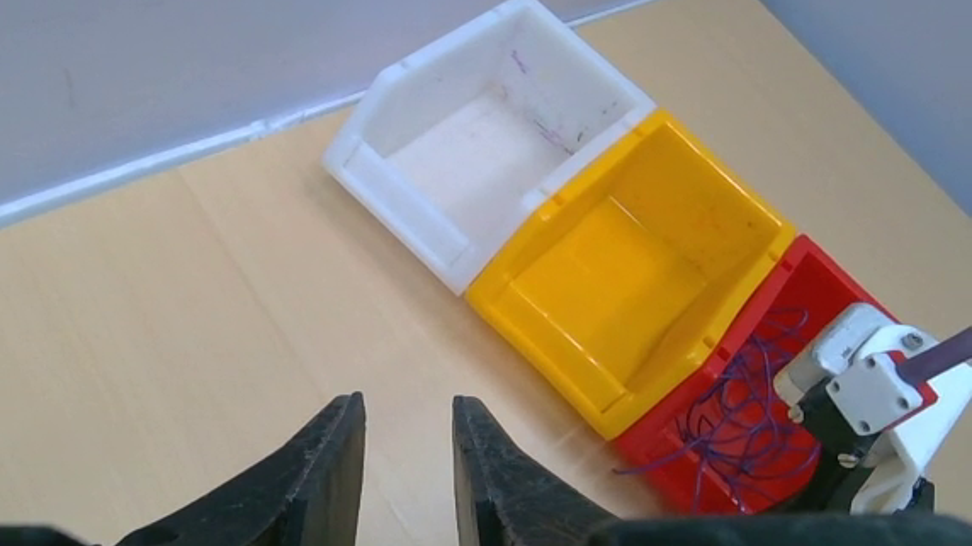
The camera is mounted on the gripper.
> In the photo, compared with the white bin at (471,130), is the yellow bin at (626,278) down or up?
down
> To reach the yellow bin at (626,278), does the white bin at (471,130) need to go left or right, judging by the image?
right
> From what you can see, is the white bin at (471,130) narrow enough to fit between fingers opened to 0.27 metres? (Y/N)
Y
